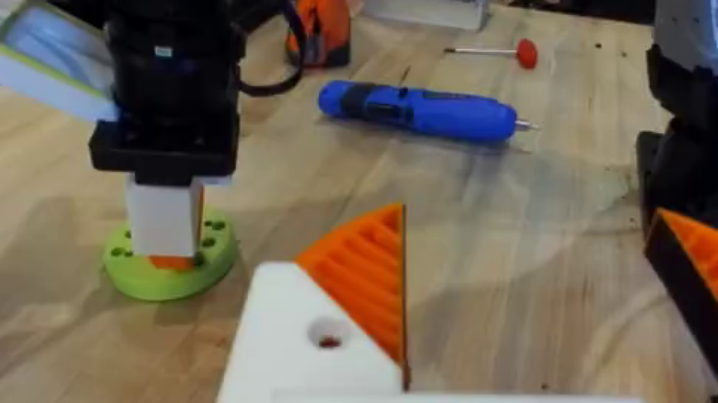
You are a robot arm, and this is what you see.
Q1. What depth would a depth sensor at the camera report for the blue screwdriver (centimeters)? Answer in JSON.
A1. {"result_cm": 53.6}

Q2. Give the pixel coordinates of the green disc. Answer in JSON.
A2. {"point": [153, 283]}

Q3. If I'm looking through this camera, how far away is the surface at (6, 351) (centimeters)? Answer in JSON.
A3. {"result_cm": 34.8}

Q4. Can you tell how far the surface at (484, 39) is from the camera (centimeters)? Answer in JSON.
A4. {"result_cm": 78.5}

